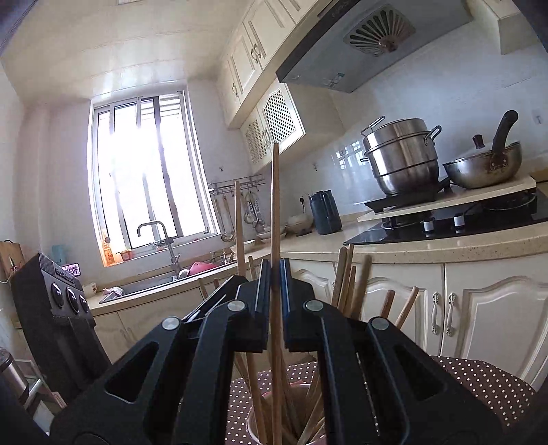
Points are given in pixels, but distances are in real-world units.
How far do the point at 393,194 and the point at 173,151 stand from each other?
155.3 cm

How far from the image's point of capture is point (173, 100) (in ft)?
5.11

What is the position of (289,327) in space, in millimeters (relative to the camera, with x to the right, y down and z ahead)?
(5, 41, 67)

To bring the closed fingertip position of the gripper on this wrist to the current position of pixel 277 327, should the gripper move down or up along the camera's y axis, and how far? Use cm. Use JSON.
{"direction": "down", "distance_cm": 2.8}

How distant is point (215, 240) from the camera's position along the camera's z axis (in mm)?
1447

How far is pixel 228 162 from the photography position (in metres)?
1.59

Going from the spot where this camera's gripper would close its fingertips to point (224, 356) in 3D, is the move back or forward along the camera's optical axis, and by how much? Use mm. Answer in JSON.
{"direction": "back", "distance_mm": 79}

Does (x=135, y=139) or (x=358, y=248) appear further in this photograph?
(x=135, y=139)

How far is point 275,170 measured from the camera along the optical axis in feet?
0.48

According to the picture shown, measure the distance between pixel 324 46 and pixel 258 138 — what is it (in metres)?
0.92

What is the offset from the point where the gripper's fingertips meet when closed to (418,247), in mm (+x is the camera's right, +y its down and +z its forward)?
(352, 53, 300)

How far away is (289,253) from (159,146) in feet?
4.32

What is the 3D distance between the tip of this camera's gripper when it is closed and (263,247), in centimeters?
119.6

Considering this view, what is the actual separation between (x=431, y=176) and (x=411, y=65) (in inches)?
23.43

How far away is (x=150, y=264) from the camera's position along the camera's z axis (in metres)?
1.21

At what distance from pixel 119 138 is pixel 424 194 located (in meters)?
1.97

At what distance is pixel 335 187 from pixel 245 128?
2.778 ft

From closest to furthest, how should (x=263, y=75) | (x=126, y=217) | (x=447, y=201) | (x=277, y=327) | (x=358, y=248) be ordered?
(x=277, y=327), (x=447, y=201), (x=358, y=248), (x=263, y=75), (x=126, y=217)

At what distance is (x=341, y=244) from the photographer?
765mm

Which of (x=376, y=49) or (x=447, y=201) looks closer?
(x=447, y=201)

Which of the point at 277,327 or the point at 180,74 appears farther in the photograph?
the point at 180,74

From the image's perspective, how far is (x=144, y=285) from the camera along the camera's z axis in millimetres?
1119

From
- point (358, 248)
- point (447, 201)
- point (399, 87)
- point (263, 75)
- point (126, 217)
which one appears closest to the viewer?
point (447, 201)

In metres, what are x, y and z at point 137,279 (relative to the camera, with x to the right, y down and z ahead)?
(-0.917, 0.454, 1.142)

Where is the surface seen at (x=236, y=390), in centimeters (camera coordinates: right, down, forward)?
(-6.5, 30.0, 25.4)

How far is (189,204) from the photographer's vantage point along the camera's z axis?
151.2 cm

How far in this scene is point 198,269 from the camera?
1079mm
